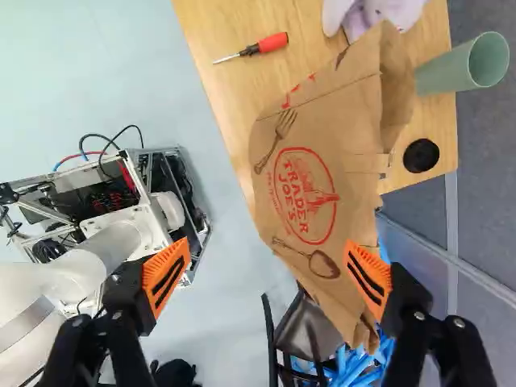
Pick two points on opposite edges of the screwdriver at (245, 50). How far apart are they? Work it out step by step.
Actual size ~ 16.6 cm
Endpoints: (212, 62), (288, 37)
Size in the image = sqrt((288 - 212)**2 + (62 - 37)**2) = 80 px
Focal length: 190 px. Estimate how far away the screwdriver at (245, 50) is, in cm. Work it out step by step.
Distance from the camera = focal length * actual size / size in the image = 190 * 16.6 / 80 = 39.4 cm
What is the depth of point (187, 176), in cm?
112.1
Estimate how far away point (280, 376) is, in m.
0.957
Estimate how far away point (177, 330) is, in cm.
144.4
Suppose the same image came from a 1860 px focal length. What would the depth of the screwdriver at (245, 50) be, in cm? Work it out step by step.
Distance from the camera = focal length * actual size / size in the image = 1860 * 16.6 / 80 = 386.0 cm
